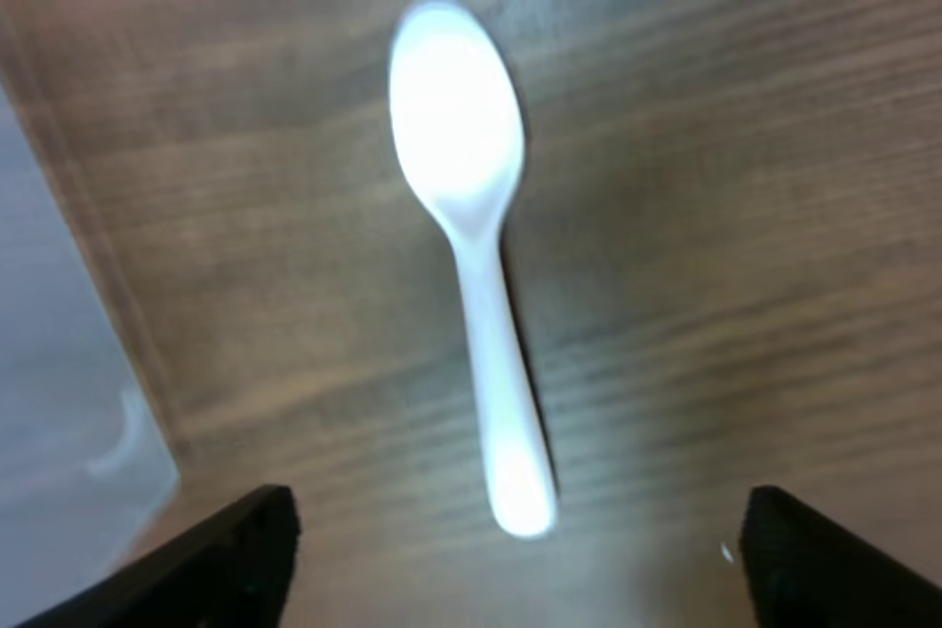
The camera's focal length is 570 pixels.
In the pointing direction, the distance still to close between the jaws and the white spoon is 8 centimeters.
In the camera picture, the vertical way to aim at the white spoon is up.
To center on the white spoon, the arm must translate left.
